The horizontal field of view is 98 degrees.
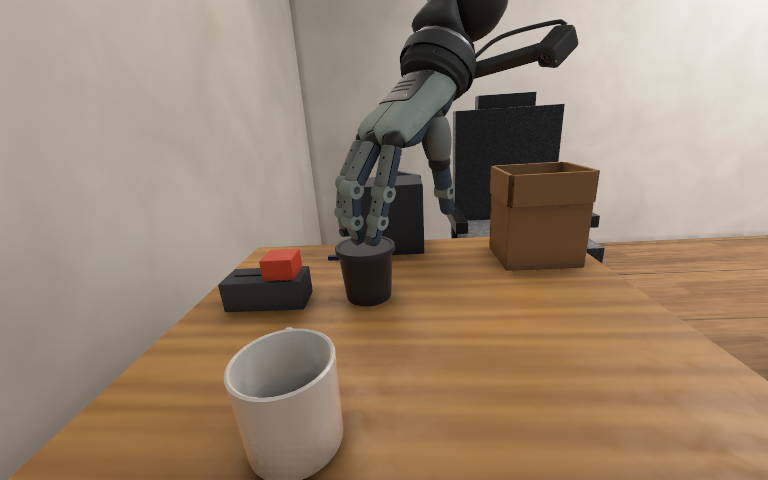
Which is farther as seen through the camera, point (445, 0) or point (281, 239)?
point (281, 239)

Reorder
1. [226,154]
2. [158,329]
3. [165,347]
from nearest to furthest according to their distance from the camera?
1. [165,347]
2. [158,329]
3. [226,154]

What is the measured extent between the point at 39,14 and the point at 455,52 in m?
0.865

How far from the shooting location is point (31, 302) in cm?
61.0

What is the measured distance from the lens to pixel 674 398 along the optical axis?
0.330 meters

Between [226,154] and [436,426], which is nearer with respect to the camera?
[436,426]

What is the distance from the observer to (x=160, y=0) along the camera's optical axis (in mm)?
988

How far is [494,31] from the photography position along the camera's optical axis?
88.42 inches

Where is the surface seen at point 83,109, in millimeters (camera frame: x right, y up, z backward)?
(-650, 282, -729)

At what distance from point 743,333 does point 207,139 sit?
97.11 inches

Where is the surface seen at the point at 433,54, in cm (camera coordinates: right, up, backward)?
(3.8, 14.3, -25.9)

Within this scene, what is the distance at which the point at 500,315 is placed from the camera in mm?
483

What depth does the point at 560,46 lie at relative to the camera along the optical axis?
0.246m

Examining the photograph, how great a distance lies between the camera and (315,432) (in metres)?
0.267

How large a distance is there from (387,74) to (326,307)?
222.0 centimetres

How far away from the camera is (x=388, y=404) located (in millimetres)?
345

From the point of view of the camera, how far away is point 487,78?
234.3 cm

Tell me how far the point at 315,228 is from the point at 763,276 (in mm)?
2920

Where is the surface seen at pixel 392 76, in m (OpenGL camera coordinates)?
(0.059, 1.144, -2.360)

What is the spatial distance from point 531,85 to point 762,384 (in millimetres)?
2437

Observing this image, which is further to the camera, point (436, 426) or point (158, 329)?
point (158, 329)

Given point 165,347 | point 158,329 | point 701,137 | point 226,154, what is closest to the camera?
point 165,347

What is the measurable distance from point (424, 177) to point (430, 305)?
7.092 ft
